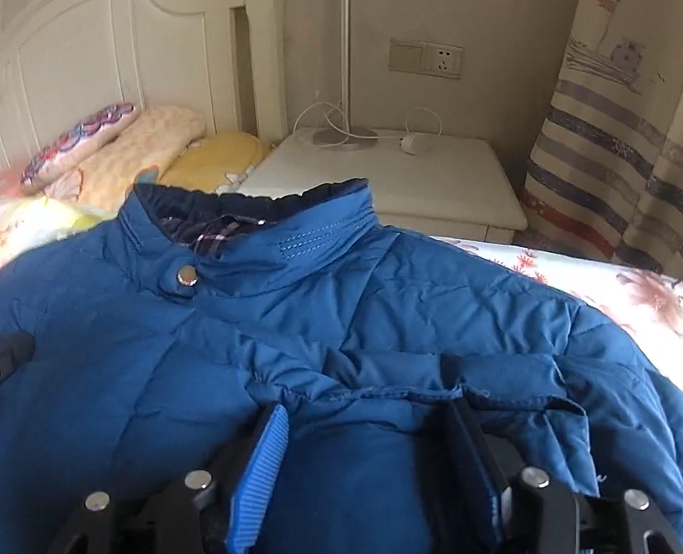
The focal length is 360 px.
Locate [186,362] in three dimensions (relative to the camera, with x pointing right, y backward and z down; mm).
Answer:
(-62, -133, 33)

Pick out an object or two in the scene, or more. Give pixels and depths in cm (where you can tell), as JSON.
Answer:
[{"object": "striped curtain", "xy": [662, 142]}, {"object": "jacket", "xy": [369, 311], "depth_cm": 16.7}]

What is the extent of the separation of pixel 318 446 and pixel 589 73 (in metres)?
0.698

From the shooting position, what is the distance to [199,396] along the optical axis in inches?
4.69

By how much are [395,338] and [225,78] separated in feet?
3.055

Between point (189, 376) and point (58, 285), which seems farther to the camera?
point (58, 285)

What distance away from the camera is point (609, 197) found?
0.516 m

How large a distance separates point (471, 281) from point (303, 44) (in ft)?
2.801

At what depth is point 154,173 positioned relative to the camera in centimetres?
71.8

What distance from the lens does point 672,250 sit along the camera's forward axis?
34.9 cm

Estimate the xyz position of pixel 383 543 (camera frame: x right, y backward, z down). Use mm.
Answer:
(10, -76, 70)

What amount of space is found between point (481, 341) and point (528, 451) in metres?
0.066

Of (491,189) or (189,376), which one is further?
(491,189)

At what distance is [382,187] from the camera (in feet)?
2.096

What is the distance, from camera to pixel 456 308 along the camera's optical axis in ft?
0.543

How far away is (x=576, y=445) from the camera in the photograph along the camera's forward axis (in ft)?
0.282

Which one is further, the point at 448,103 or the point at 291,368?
the point at 448,103

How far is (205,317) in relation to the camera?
161 millimetres
